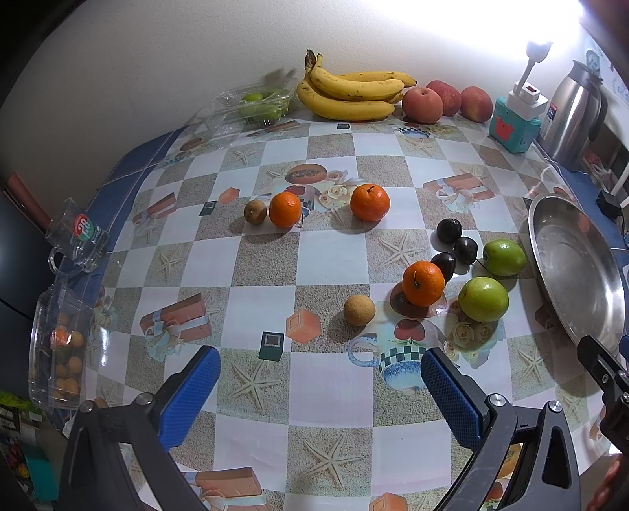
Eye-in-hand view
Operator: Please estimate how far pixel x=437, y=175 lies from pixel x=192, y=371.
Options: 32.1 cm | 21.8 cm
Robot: 32.1 cm
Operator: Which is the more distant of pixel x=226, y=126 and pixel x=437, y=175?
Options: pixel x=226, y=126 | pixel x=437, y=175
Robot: pixel x=226, y=126
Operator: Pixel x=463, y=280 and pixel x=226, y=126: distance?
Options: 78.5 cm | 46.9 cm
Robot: 46.9 cm
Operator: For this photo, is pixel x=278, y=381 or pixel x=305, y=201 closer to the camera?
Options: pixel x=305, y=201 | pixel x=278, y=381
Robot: pixel x=278, y=381
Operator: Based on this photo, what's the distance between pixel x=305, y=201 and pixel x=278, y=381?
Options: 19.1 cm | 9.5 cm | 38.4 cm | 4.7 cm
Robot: 19.1 cm
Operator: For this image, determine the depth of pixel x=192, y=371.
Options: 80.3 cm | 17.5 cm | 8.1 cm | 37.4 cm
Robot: 8.1 cm
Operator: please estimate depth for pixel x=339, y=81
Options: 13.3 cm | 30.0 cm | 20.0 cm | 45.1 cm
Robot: 30.0 cm
